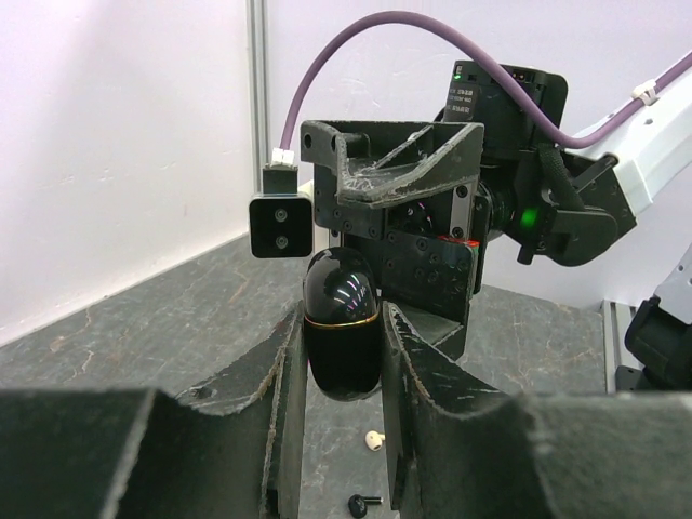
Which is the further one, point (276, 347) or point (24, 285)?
point (24, 285)

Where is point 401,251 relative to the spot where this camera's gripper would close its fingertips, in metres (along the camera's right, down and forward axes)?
(0.027, -0.024, 0.069)

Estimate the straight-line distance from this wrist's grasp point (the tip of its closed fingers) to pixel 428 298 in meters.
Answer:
0.076

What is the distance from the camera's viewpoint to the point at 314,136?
0.714 ft

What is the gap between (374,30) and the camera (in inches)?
29.37

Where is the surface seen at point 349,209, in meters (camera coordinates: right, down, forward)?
(-0.001, -0.029, 0.234)

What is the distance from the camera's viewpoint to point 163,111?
2.349ft

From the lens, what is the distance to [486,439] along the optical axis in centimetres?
4.2

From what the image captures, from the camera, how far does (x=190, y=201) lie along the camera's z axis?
0.814m

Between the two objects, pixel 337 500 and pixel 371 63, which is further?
pixel 371 63

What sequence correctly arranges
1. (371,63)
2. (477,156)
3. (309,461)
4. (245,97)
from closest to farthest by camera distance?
(477,156)
(309,461)
(371,63)
(245,97)

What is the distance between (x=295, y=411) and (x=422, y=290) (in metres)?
0.129

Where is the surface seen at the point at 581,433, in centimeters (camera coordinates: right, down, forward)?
(1.8, 1.3, 3.2)

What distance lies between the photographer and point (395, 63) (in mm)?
749

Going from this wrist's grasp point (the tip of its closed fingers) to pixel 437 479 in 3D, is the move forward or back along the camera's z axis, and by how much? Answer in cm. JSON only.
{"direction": "back", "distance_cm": 9.0}

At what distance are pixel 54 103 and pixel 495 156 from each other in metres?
0.596

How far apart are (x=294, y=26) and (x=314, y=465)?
770 millimetres

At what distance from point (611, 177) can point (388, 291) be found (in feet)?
0.561

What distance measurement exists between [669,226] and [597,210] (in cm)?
50.6

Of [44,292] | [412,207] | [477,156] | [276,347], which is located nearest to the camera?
[276,347]

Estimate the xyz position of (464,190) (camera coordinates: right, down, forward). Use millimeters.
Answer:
(51, -32, 194)

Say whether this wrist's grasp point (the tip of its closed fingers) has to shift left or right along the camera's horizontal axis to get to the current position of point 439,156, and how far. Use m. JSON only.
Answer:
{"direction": "right", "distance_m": 0.033}

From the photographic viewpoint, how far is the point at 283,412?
0.079 m

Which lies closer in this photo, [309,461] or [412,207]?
[412,207]

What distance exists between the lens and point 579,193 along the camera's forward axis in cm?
27.2

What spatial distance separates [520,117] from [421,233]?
0.100 meters

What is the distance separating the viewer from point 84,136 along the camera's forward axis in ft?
2.004
